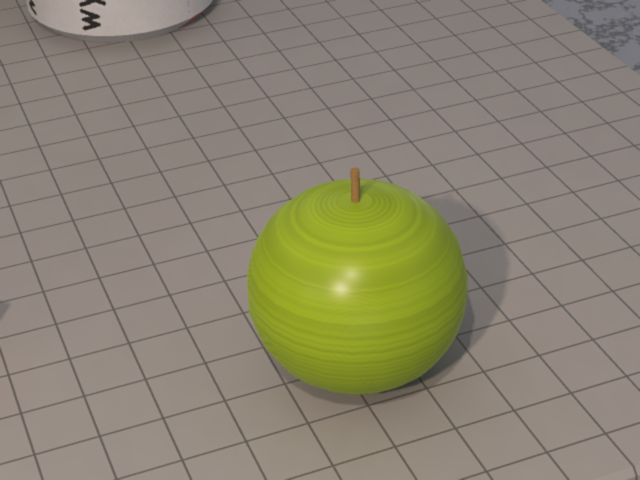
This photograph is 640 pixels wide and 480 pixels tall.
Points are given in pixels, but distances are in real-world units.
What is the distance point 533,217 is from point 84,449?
0.18 metres

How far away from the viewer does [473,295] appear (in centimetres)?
43.8

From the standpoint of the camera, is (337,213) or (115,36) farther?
(115,36)

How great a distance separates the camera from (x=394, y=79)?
563 millimetres

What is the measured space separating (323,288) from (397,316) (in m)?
0.02

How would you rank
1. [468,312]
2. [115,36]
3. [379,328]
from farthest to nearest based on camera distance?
[115,36] > [468,312] > [379,328]

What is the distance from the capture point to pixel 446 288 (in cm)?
37.3

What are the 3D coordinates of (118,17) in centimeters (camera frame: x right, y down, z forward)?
(-8.8, -9.7, 58.6)

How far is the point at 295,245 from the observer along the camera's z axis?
37.0cm

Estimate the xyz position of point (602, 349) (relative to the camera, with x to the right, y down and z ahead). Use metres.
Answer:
(0.087, 0.034, 0.413)

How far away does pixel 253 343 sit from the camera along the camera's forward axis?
421 millimetres

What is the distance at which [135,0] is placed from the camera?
58.3 centimetres

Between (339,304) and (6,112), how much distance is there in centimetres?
23.9

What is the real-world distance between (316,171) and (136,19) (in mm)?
136

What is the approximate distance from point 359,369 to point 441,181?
0.464ft

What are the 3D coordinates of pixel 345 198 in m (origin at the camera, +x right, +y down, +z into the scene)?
(0.007, -0.012, 0.378)

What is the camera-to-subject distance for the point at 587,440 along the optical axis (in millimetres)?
380

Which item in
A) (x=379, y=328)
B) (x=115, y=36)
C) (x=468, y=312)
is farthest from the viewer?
(x=115, y=36)

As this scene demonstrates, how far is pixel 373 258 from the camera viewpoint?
0.36 meters

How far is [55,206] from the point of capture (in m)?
0.49

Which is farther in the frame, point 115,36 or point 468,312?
point 115,36

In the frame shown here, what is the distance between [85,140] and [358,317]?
0.668ft
